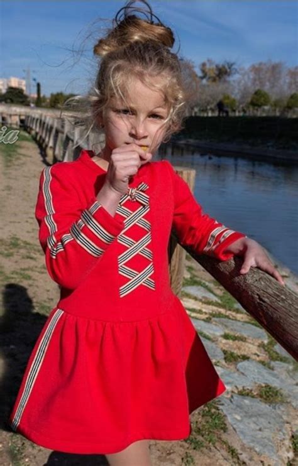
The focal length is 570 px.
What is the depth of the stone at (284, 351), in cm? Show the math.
Endpoints: (276, 343), (295, 360)
Physical size ≈ 18.8 cm
Apparent size = √((295 - 276)² + (360 - 343)²) = 25 px
Depth = focal length × physical size / apparent size = 570 × 18.8 / 25 = 428.6 cm
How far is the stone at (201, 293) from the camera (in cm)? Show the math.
Endpoints: (184, 287), (220, 301)
Physical size ≈ 36.7 cm
Apparent size = √((220 - 184)² + (301 - 287)²) = 39 px
Depth = focal length × physical size / apparent size = 570 × 36.7 / 39 = 536.4 cm
